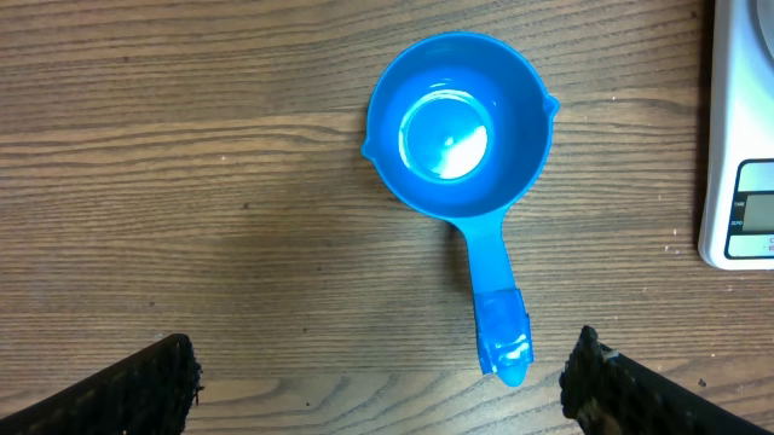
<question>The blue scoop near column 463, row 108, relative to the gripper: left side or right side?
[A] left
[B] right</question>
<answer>B</answer>
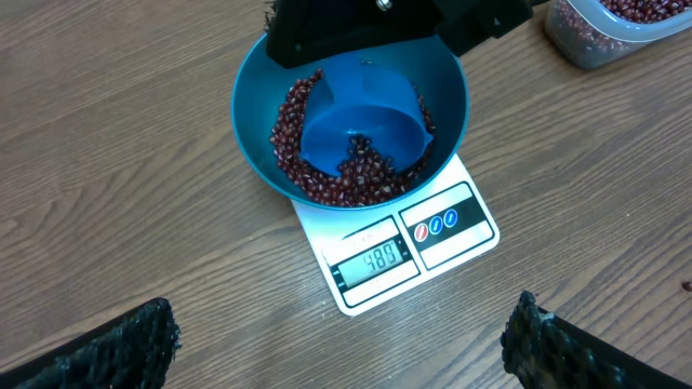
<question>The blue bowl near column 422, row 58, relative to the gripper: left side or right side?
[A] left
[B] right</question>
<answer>B</answer>
